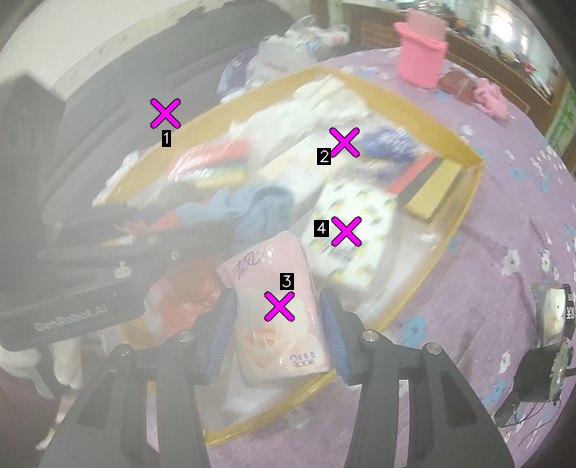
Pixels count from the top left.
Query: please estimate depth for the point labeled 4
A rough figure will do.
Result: 130 mm
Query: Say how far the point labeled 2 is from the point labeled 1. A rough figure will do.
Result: 890 mm
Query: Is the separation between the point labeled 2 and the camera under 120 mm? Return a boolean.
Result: False
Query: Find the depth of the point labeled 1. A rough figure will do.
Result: 729 mm
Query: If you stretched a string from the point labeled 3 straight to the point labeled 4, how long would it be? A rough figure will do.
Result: 59 mm
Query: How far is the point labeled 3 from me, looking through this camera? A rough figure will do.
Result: 106 mm
